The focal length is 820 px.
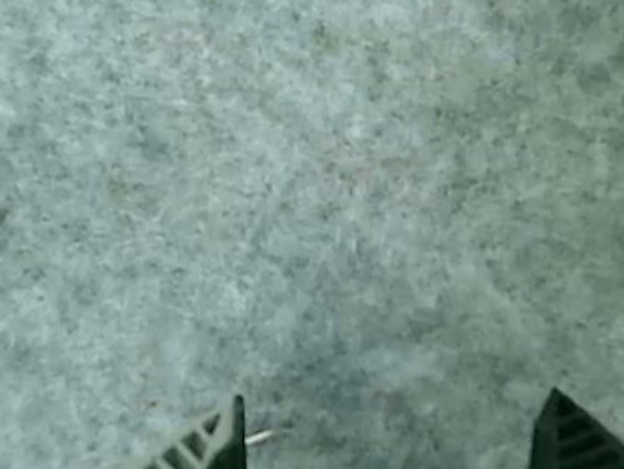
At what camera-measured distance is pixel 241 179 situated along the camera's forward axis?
126mm

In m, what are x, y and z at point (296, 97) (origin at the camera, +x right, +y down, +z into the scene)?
(-0.002, -0.021, 0.127)

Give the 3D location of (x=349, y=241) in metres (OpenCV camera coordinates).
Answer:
(0.006, 0.001, 0.127)

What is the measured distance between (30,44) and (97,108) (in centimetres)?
1.3

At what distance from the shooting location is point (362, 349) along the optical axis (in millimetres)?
126

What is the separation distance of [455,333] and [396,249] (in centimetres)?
1.6

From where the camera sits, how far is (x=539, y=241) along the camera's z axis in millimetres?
128

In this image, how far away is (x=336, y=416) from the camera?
126 millimetres

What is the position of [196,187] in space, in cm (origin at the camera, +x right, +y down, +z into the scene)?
(-1.8, -0.7, 12.6)

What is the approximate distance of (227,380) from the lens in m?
0.126

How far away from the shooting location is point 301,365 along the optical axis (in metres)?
0.126

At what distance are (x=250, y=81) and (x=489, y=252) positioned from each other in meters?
0.045

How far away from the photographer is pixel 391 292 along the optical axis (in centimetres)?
12.7

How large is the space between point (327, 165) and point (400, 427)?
4.2 centimetres

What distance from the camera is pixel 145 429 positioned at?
125mm

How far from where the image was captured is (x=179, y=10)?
12.6cm

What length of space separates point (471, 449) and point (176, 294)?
52 mm

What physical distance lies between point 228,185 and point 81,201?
0.073 feet
